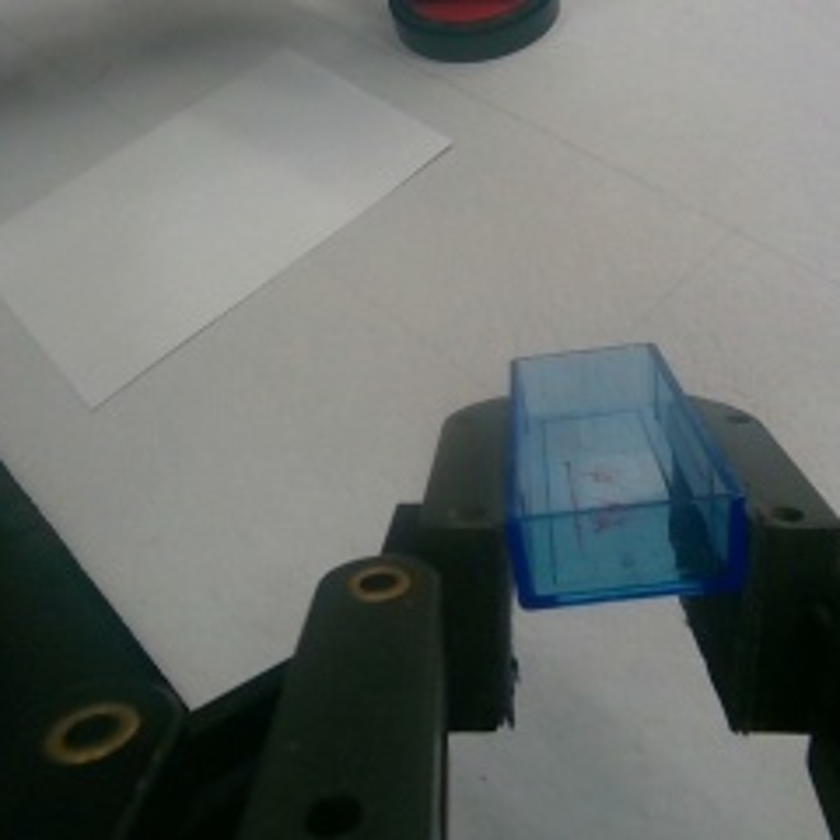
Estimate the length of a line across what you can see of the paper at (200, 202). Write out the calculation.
True span ≈ 14.4 cm
Edges: (29, 327), (355, 90)
Span in the image = √((355 - 29)² + (327 - 90)²) = 403 px
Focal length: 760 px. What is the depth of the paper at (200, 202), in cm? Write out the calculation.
Distance from the camera = focal length · true span / span in the image = 760 · 14.4 / 403 = 27.2 cm
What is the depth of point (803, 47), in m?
0.281
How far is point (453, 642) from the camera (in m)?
0.077
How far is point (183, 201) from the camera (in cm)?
27.1
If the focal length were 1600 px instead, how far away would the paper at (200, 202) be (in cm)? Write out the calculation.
Distance from the camera = focal length · true span / span in the image = 1600 · 14.4 / 403 = 57.2 cm
